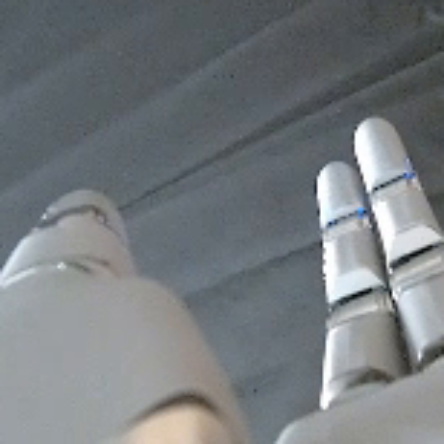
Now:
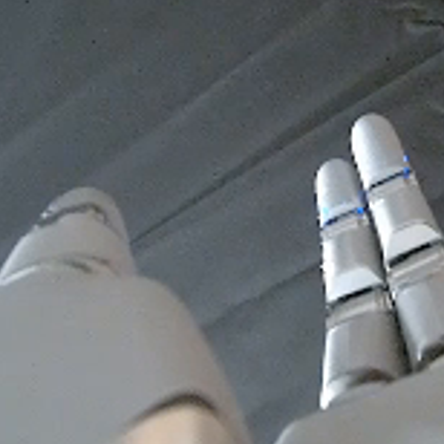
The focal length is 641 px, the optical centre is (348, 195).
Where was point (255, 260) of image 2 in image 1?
[253, 232]
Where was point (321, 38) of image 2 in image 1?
[340, 17]
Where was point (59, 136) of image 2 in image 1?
[72, 87]
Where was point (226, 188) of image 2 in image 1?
[233, 158]
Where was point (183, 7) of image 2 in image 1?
out of view
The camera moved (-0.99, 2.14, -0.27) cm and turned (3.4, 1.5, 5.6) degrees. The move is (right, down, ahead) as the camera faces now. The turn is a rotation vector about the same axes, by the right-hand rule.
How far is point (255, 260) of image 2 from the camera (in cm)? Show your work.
In image 1: (253, 232)
Lens distortion: small, but non-square pixels can throw off triangulation
Estimated depth ≈ 59.1 cm
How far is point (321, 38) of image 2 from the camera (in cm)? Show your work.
In image 1: (340, 17)
Lens distortion: small, but non-square pixels can throw off triangulation
Estimated depth ≈ 60.4 cm
